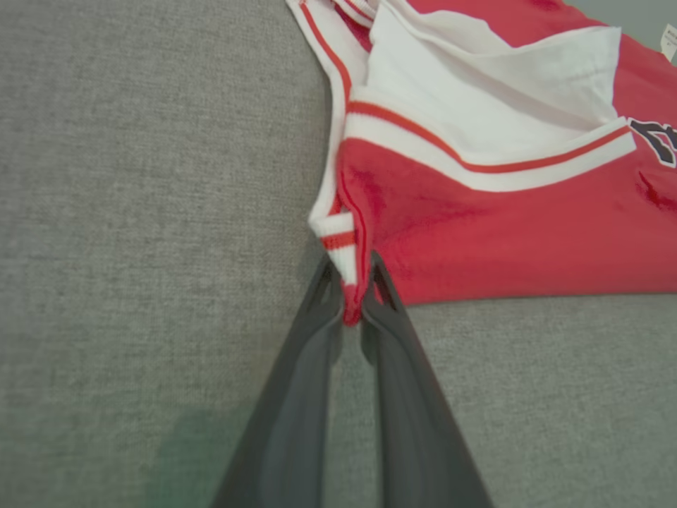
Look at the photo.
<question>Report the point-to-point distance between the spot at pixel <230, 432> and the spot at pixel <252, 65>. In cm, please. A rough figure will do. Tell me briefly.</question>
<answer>Around 13 centimeters, point to point.</answer>
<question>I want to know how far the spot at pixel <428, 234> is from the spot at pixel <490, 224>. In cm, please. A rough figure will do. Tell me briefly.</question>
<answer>About 3 centimeters apart.</answer>
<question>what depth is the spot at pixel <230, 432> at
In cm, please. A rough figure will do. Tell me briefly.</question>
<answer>Approximately 9 centimeters.</answer>
